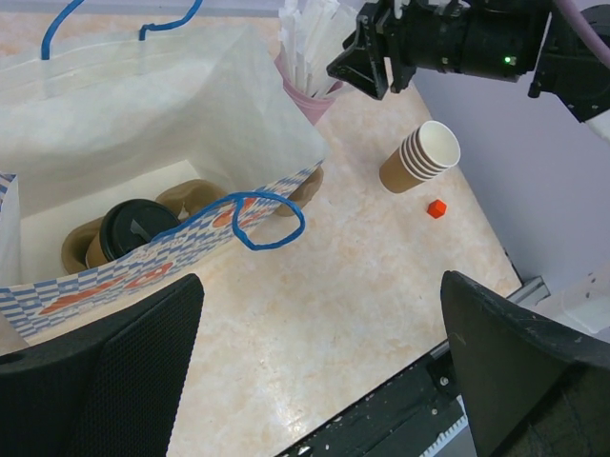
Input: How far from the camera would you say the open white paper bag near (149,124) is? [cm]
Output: 45 centimeters
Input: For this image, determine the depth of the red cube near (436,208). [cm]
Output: 81 centimeters
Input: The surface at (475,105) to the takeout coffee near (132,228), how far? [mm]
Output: 796 millimeters
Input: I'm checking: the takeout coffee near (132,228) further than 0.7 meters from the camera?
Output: nope
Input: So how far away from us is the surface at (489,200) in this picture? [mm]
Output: 953 millimeters
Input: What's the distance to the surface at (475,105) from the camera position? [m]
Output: 0.91 meters
